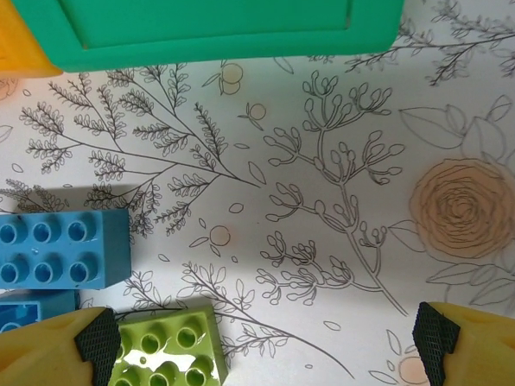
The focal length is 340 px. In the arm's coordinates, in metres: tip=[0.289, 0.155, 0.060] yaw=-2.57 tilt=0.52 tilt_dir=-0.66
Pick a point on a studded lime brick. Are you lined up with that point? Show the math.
Studded lime brick: at (165, 357)
Spot straight below the gripper: (287, 284)
Offset right in the picture ≈ -0.050 m
Offset up in the picture ≈ -0.030 m
Picture right, in the arm's axes = (cos(yaw), sin(yaw)) = (cos(-2.57), sin(-2.57)) = (-0.841, -0.541)
Picture up, in the arm's axes = (-sin(yaw), cos(yaw)) = (0.541, -0.841)
Move = offset right · picture right + offset up · picture up = -0.050 · (-0.841, -0.541) + (-0.030) · (0.541, -0.841) = (0.026, 0.052) m
Target = tip + move = (0.289, 0.155) + (0.026, 0.052) = (0.315, 0.207) m
Distance to move = √(0.026² + 0.052²) = 0.058 m
Lined up (within 0.02 m)? 0.058 ≥ 0.02, so no
